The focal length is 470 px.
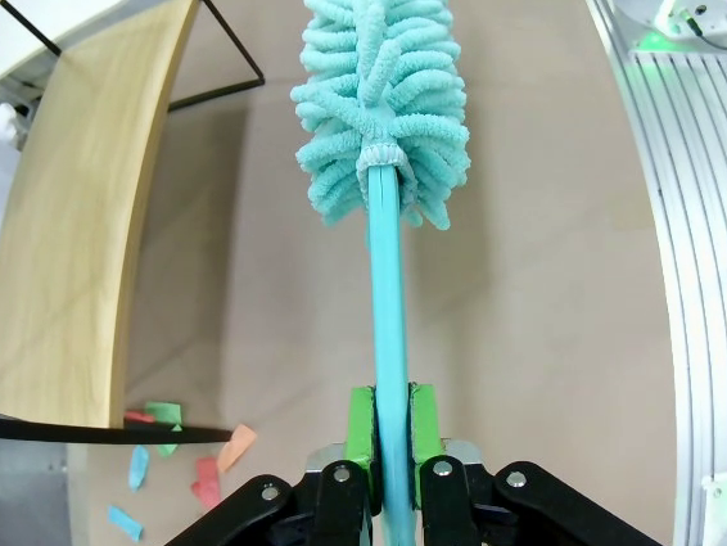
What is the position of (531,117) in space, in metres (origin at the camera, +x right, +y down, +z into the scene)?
(0.164, -0.153, 0.421)

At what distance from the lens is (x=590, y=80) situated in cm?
41.6

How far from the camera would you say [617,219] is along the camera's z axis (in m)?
0.37

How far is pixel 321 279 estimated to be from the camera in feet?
1.40

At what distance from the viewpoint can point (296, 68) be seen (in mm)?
517

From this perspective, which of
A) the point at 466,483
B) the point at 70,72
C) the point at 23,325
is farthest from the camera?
the point at 70,72

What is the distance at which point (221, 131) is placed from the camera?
0.52m

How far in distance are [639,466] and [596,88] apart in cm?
36.2

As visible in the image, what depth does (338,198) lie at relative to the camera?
0.524 ft

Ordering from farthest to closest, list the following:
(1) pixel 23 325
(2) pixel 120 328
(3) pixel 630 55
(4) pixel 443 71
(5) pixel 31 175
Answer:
(3) pixel 630 55, (5) pixel 31 175, (1) pixel 23 325, (2) pixel 120 328, (4) pixel 443 71

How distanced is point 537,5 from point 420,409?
0.52 meters

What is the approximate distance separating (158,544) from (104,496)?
0.296 feet

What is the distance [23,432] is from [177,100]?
48.8 cm

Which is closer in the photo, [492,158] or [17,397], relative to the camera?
[17,397]

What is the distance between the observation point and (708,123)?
50.3 centimetres

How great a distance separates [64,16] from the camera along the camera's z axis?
31.14 inches

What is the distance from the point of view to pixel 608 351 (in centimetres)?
34.3

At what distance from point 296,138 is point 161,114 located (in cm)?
17.4

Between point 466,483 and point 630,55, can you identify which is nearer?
point 466,483

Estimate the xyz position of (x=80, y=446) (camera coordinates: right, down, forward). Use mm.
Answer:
(-1076, 652, 1458)

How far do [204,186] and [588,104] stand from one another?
0.42m

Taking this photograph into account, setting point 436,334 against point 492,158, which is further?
point 492,158

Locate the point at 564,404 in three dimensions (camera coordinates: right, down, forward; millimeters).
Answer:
(161, 105, 341)
